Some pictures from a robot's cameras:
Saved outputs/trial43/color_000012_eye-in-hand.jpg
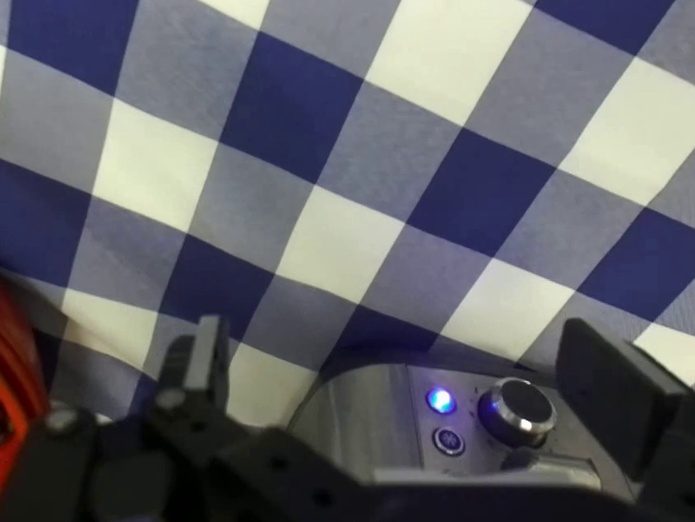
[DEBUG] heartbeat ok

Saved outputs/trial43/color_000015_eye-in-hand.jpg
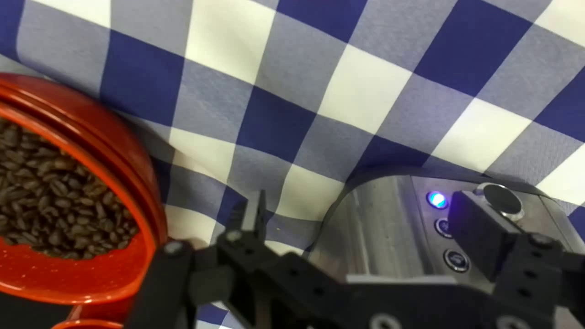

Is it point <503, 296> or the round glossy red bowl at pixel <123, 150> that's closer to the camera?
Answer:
point <503, 296>
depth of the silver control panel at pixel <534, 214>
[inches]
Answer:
7.2
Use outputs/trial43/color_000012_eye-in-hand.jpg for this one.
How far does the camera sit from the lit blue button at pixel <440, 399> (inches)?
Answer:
9.1
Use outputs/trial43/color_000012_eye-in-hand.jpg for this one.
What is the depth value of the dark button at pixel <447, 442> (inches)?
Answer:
8.5
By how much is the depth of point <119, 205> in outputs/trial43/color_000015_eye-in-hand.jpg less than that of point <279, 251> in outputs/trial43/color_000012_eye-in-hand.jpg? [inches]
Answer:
1.4
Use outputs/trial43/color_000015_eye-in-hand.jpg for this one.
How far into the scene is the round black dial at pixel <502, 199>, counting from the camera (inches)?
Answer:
6.6
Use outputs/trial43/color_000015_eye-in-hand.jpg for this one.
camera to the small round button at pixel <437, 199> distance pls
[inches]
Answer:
6.9
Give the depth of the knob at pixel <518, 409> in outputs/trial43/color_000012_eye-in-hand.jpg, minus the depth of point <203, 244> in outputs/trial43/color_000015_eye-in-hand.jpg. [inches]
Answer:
-1.9
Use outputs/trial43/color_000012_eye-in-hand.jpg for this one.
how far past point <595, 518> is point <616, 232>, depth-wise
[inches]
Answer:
6.1
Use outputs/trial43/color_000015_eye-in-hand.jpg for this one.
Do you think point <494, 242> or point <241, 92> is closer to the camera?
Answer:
point <494, 242>
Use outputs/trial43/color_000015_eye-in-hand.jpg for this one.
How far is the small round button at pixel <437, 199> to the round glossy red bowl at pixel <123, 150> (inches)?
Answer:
6.3
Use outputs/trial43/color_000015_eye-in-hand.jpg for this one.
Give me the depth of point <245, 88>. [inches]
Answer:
7.5
